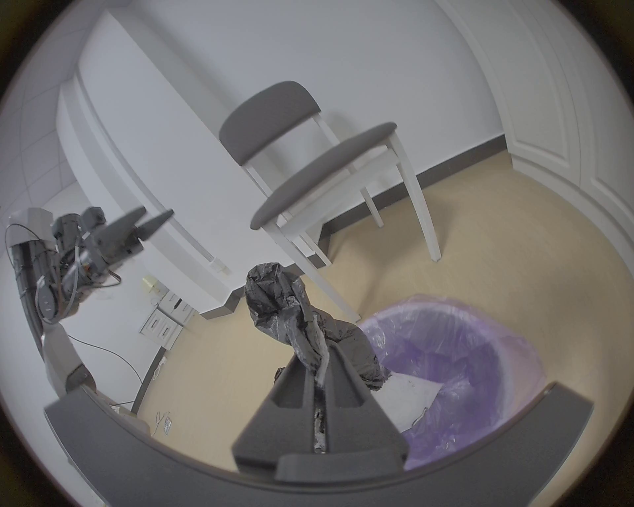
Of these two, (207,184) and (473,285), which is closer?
(473,285)

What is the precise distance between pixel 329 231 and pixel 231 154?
0.692 m

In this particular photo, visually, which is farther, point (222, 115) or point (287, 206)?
point (222, 115)

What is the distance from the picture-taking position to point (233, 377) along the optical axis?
655mm

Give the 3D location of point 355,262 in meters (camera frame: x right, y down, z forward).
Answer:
(0.171, 0.036, 0.751)

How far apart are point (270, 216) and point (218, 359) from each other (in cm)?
100.5

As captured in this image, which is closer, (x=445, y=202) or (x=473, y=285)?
(x=473, y=285)

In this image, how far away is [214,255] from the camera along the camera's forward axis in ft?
3.253

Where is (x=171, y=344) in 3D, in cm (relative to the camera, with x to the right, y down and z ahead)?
(-183.3, 113.3, 158.6)

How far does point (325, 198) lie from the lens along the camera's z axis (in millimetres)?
342

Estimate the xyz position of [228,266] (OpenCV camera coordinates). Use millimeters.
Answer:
(-572, 76, 1032)

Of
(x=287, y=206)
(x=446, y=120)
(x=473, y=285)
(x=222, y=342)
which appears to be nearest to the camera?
(x=287, y=206)

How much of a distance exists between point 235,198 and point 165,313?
6.754 ft

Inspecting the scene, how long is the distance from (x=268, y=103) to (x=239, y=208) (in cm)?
46.8

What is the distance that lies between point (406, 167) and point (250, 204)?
2.082 ft

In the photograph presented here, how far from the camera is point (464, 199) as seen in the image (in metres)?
0.566

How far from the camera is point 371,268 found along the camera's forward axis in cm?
66.3

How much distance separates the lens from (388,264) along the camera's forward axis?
61.9cm

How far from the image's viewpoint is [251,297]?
0.079m

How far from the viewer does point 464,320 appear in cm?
15.5

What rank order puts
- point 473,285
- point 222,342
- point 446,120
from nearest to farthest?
point 473,285 → point 446,120 → point 222,342

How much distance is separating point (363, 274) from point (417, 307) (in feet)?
1.532

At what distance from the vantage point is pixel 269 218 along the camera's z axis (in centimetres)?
31.9
